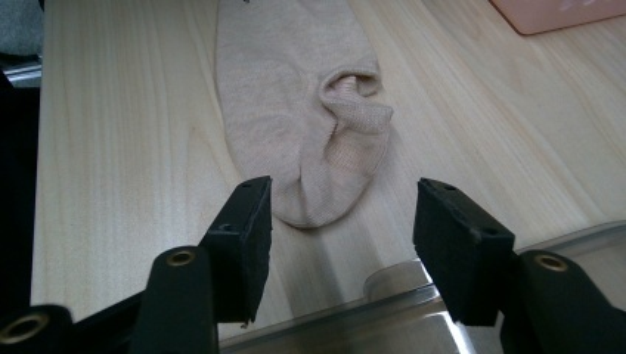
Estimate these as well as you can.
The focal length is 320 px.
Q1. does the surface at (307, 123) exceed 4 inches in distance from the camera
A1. Yes

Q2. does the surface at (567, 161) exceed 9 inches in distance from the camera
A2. No

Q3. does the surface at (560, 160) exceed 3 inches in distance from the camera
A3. Yes

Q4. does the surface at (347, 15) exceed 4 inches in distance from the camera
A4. Yes

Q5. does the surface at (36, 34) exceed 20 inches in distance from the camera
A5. Yes

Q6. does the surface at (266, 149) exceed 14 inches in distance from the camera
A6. No

